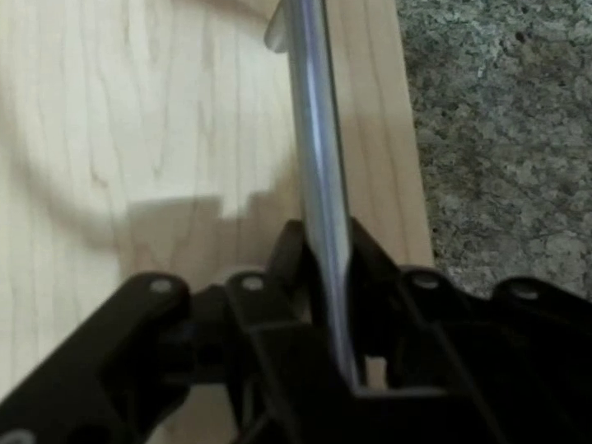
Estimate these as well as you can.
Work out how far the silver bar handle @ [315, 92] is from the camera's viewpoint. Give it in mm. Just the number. 158
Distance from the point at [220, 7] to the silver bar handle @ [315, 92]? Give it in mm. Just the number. 59
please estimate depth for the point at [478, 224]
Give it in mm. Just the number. 555
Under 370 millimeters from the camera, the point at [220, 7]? yes
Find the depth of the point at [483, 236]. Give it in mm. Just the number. 553
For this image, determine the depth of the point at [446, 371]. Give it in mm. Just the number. 102
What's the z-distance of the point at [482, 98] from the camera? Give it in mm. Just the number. 592
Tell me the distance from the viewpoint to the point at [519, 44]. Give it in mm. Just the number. 620
